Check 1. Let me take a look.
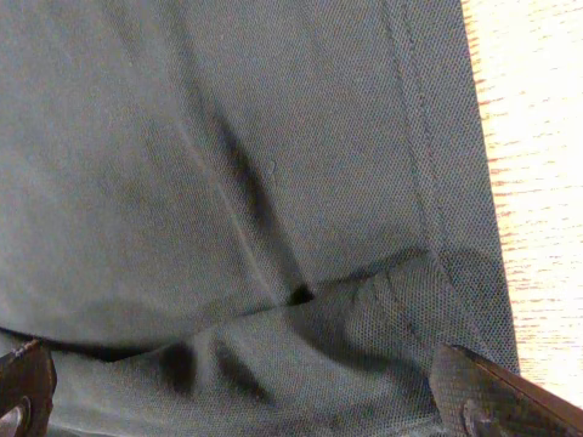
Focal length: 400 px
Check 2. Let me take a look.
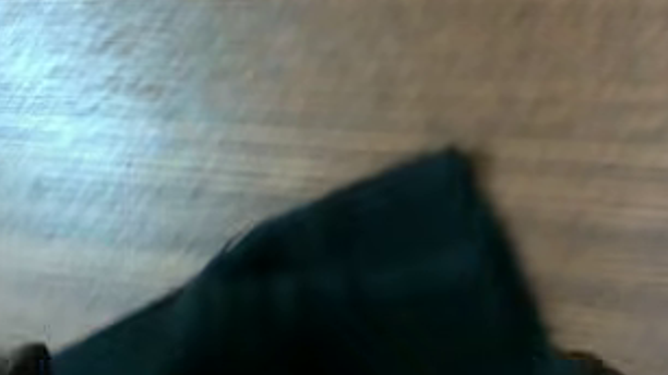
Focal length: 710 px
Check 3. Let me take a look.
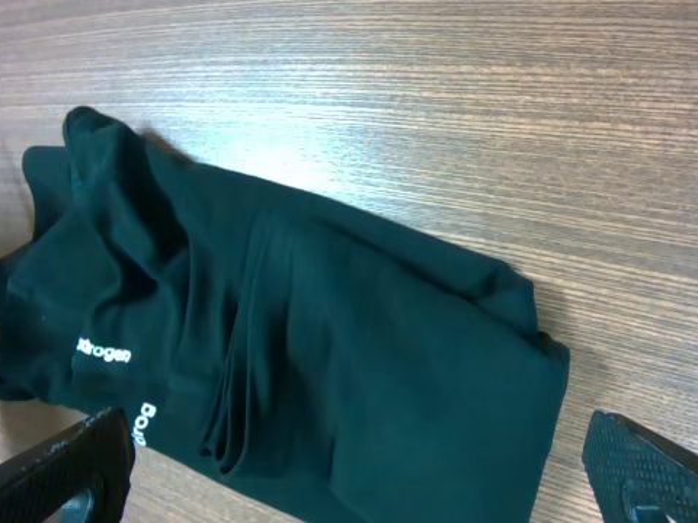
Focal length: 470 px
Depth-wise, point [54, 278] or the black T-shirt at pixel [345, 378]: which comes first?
black T-shirt at pixel [345, 378]

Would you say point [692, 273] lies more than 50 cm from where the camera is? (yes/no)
No.

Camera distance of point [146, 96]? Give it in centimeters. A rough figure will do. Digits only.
35

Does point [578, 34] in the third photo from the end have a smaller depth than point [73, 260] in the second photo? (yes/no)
Yes.

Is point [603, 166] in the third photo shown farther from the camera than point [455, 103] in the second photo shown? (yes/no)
Yes.

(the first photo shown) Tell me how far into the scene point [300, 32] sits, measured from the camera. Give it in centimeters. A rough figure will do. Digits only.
13

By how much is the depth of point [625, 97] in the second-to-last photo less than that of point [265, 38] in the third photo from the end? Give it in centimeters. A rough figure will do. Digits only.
2

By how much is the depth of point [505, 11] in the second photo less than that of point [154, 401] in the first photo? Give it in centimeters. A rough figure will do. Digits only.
6

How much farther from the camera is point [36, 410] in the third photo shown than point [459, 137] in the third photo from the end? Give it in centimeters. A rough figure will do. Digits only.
26

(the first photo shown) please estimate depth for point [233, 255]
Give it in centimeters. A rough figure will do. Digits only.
15

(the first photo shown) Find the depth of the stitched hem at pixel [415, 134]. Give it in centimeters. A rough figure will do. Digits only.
12

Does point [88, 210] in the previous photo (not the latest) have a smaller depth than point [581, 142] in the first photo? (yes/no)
No.

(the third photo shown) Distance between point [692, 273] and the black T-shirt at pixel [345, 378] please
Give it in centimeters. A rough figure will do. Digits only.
17

